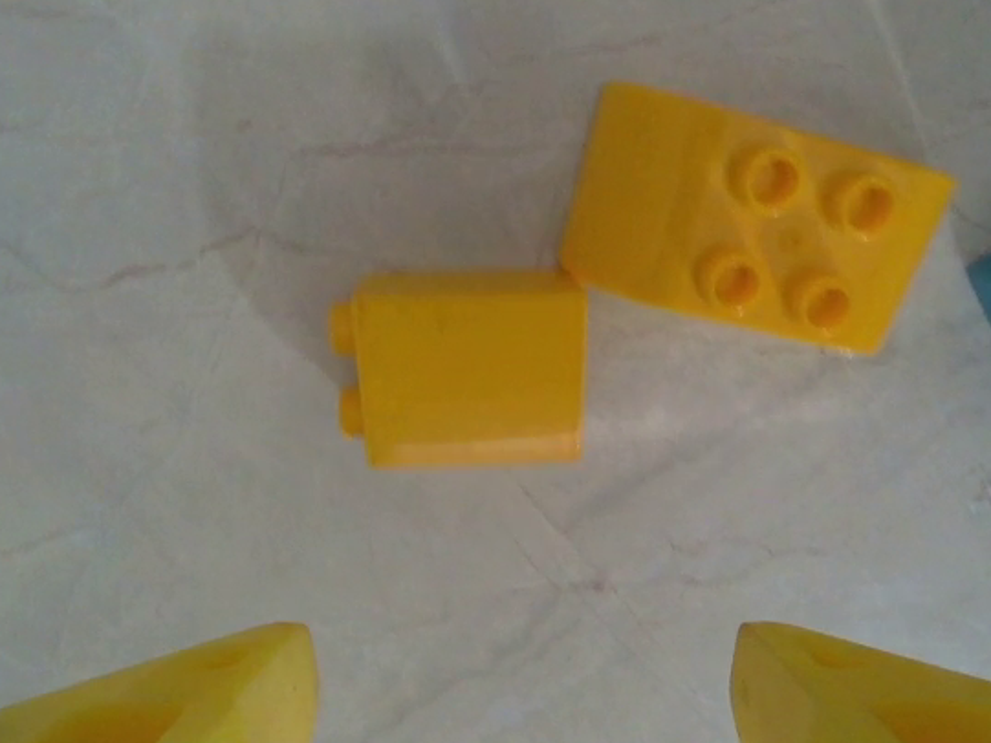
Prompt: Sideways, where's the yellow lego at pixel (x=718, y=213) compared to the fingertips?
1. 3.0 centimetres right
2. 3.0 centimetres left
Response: 1

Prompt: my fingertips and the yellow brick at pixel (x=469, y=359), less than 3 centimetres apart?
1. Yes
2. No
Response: 2

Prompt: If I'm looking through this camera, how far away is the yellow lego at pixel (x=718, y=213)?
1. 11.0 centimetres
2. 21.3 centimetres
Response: 1

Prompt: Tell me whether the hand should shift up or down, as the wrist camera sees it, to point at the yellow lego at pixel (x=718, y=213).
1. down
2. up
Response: 2

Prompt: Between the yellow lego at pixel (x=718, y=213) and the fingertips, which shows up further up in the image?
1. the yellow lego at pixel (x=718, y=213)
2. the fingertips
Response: 1

